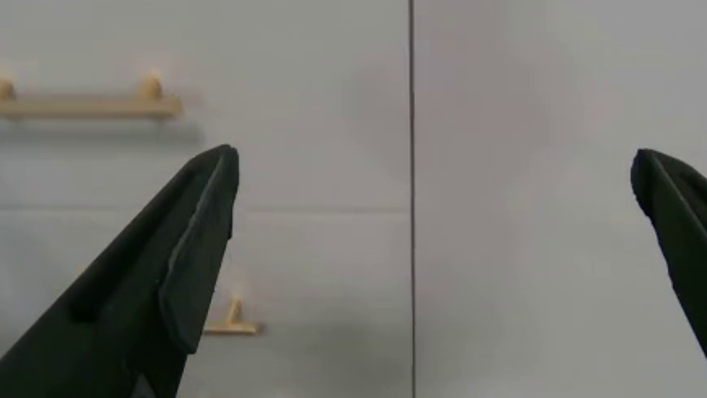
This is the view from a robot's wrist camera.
camera depth of point (13, 158) - 38.7 cm.
estimated depth of point (98, 90) - 34.1 cm.
point (387, 49) z-depth - 30.6 cm.
point (138, 36) to point (13, 158) straight line - 14.9 cm.
